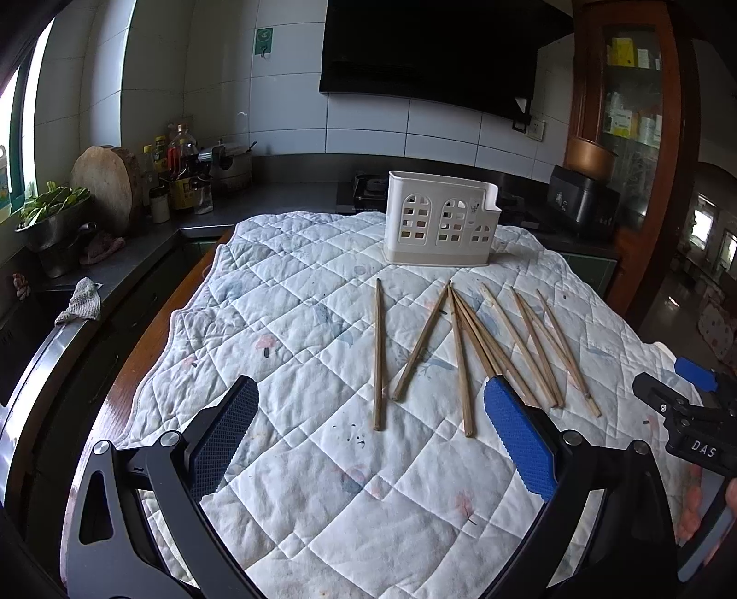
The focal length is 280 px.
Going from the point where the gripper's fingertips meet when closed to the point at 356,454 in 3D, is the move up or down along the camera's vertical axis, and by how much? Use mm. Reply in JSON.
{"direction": "down", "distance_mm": 89}

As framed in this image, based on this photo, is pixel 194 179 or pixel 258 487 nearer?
pixel 258 487

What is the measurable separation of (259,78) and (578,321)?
132.4cm

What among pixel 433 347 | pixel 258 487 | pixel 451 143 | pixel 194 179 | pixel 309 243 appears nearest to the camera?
pixel 258 487

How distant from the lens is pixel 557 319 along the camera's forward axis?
1.221 ft

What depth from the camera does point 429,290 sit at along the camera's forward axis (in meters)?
0.411

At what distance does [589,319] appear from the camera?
0.379 metres

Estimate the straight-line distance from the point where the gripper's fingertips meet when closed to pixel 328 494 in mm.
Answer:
120

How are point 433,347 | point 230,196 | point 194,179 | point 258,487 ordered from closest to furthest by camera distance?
point 258,487 < point 433,347 < point 194,179 < point 230,196

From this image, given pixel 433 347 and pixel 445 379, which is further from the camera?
pixel 433 347

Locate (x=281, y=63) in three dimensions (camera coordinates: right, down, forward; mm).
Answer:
(-370, -954, 818)

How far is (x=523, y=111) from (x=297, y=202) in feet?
3.470

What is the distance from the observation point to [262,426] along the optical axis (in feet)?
0.700

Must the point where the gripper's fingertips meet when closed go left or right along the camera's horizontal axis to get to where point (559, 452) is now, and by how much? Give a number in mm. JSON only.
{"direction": "right", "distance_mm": 54}

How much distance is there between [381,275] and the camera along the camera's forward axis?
433 millimetres

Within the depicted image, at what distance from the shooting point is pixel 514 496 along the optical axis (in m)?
0.165

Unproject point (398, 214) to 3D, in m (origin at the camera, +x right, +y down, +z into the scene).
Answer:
(0.041, -0.129, 0.428)

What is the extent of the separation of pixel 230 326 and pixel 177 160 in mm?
735

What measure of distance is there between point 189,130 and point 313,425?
1.323 m

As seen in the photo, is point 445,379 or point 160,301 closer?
point 445,379

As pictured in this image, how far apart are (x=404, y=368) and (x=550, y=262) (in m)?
0.474

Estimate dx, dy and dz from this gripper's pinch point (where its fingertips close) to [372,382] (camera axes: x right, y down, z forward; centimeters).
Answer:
(0.1, 4.7, 13.6)

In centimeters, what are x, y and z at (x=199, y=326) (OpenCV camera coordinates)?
(-21.0, 3.4, 30.0)

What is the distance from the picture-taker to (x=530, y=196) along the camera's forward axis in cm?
121.1

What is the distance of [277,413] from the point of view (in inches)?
8.93

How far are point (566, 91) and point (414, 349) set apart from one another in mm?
1583

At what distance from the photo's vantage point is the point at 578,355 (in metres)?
0.305
